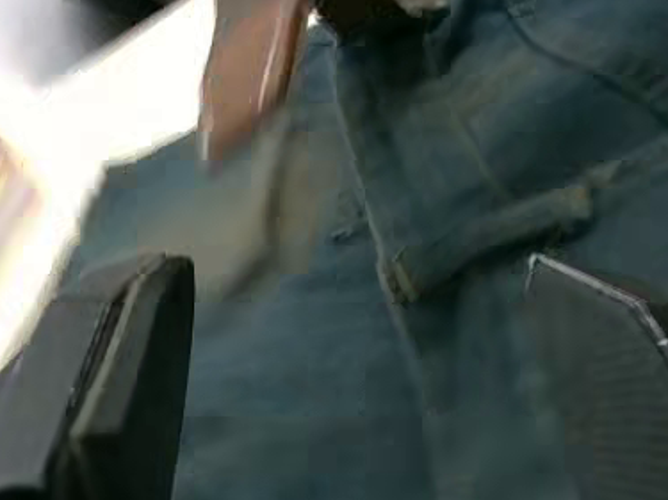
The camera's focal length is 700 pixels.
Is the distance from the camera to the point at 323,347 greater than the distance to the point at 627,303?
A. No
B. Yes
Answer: B. Yes
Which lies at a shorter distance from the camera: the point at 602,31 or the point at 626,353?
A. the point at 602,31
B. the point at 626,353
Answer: B. the point at 626,353
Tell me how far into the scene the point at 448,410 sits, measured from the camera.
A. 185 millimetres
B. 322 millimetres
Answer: A. 185 millimetres
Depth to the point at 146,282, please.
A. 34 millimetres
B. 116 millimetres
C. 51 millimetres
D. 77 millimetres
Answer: D. 77 millimetres
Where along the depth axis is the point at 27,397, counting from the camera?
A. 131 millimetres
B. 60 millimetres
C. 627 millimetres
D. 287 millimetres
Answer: B. 60 millimetres
